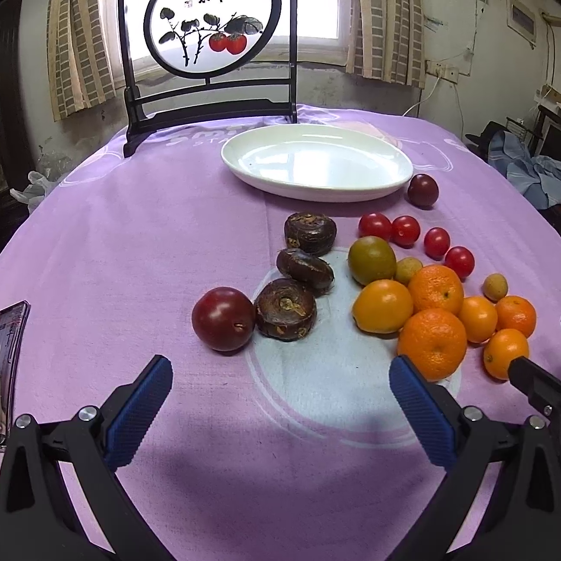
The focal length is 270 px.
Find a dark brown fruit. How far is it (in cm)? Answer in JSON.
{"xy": [285, 306], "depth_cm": 17.0}
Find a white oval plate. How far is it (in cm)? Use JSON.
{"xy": [306, 162], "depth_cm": 34.3}
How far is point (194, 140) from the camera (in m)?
0.422
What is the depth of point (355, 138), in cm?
38.2
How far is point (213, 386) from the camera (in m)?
0.151
